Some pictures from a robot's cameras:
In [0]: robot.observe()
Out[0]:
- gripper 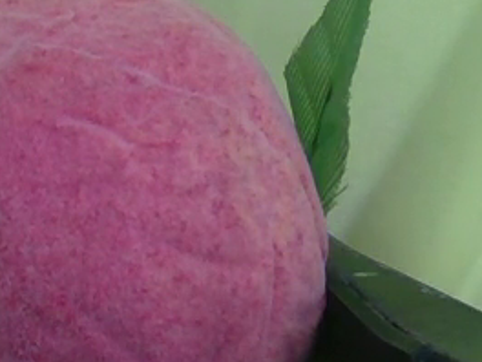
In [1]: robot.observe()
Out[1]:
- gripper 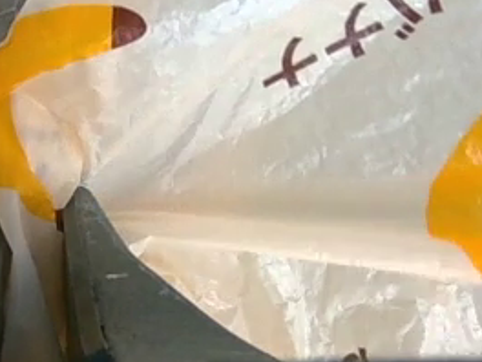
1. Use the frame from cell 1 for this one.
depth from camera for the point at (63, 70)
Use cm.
12.8 cm
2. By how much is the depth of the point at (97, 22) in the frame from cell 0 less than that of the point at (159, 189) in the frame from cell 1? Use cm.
5.4 cm
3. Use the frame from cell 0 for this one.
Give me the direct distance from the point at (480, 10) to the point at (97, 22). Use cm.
12.1 cm
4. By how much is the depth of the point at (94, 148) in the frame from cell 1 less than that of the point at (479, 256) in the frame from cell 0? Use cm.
7.1 cm
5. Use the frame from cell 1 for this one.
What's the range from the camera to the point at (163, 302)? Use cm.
9.3 cm
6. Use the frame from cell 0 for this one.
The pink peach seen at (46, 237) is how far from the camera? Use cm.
8.1 cm
